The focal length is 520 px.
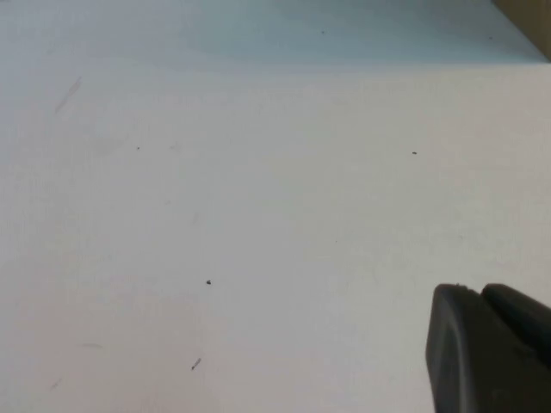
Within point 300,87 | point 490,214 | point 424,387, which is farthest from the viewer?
point 300,87

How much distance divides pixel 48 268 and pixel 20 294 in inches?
0.72

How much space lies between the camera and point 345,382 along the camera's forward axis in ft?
0.763

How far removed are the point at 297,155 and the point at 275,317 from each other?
4.37 inches

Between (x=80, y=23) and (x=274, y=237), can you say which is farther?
(x=80, y=23)

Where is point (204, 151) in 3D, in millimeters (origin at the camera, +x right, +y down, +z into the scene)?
(-41, -38, 325)

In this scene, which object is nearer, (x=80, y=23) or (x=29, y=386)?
(x=29, y=386)

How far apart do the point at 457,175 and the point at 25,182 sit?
0.841 feet

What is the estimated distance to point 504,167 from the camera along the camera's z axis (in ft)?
1.031

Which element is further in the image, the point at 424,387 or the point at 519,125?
the point at 519,125

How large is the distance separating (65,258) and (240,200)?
10.0 centimetres

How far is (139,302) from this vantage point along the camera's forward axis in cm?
26.2

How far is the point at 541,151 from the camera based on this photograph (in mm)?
322

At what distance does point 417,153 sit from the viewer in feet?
1.051

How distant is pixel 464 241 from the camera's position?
274mm

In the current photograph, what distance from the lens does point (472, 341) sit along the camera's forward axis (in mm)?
89

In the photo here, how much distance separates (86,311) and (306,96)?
19.7cm

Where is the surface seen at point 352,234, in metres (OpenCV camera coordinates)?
(0.044, 0.012, 0.281)

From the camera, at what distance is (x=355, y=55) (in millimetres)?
383

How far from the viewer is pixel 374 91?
14.06 inches

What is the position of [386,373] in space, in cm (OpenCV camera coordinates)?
(5.2, 7.2, 23.5)

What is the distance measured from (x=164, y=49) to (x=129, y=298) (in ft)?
0.695

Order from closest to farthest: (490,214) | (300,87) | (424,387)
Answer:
(424,387) → (490,214) → (300,87)
